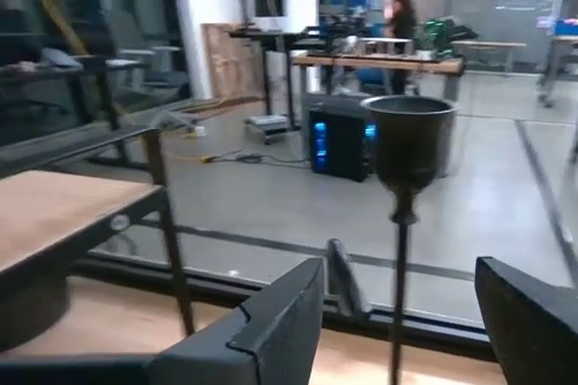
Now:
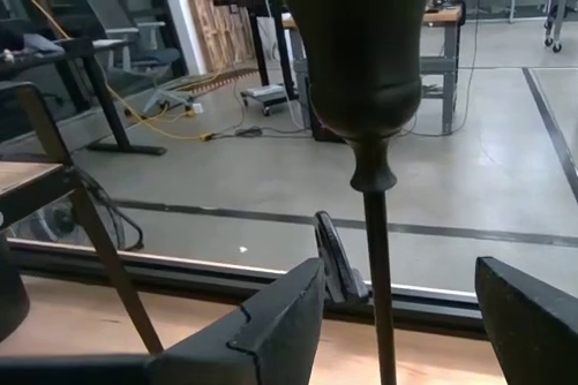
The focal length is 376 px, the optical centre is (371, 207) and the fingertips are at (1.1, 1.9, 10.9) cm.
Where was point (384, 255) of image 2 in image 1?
[402, 276]
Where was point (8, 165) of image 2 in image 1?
[114, 182]
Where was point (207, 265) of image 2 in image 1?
[214, 275]
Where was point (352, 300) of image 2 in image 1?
[357, 315]
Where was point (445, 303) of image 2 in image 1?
[436, 323]
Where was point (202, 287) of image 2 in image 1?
[209, 292]
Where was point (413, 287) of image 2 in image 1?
[409, 309]
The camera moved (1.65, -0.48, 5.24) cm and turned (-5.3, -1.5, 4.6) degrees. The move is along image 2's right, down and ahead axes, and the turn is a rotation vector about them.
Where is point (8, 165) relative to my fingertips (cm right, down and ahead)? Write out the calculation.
Match in image 1: (114, 182)
Lens distortion: small
Without the rotation = (114, 182) rotated by (5.3, 1.5, -4.6) degrees = (124, 168)
Parallax in x = 124 - 8 = 116 px
Pixels from centre = 124 - 371 = -247 px
Depth = (focal length * move right - pixels from centre * move ahead) / parallax = (376 * 1.65 - (-247) * 5.24) / 116 = (620.4 - (-1294.28)) / 116 = 1914.68 / 116 = 16.5 cm
Right of the camera ~ -16.1 cm
Down from the camera ~ -1.9 cm
Offset = (right, down, depth) - fingertips = (-16.1, -1.9, 16.5) - (1.1, 1.9, 10.9) = (-17.2, -3.8, 5.6) cm
Between the fingers? no
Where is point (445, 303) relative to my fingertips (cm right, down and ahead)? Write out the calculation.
Match in image 1: (436, 323)
Lens distortion: small
Without the rotation = (436, 323) rotated by (5.3, 1.5, -4.6) degrees = (452, 281)
Parallax in y = 281 - 303 = -22 px
Pixels from centre = 281 - 207 = 74 px
Depth = (focal length * move down - pixels from centre * move ahead) / parallax = (376 * (-0.48) - 74 * 5.24) / (-22) = (-180.48 - 387.76) / (-22) = -568.24 / (-22) = 25.8 cm
Right of the camera = (x - centre x) * depth / focal length = (445 - 371) * 25.8 / 376 = 5.1 cm
Down from the camera = (y - centre y) * depth / focal length = (303 - 207) * 25.8 / 376 = 6.6 cm
Offset = (right, down, depth) - fingertips = (5.1, 6.6, 25.8) - (1.1, 1.9, 10.9) = (4.0, 4.7, 14.9) cm
Between the fingers? no
